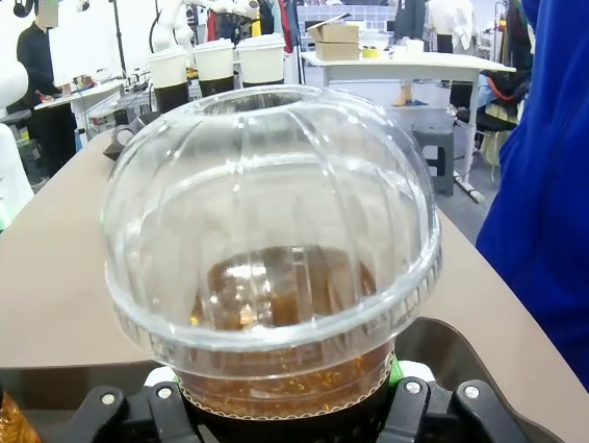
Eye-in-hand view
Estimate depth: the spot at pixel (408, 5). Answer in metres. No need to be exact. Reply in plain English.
In this image, the depth of the spot at pixel (408, 5) is roughly 3.99 metres.

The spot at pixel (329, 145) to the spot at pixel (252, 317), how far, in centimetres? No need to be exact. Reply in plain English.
The spot at pixel (252, 317) lies at a distance from the spot at pixel (329, 145) of about 4 centimetres.

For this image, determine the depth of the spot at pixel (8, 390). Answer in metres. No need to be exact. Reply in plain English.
The depth of the spot at pixel (8, 390) is 0.19 metres.

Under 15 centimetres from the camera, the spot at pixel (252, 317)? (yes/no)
Yes.

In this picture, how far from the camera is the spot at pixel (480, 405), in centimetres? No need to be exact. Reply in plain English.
The camera sees the spot at pixel (480, 405) at a depth of 8 centimetres.

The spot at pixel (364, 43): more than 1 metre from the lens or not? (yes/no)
Yes.

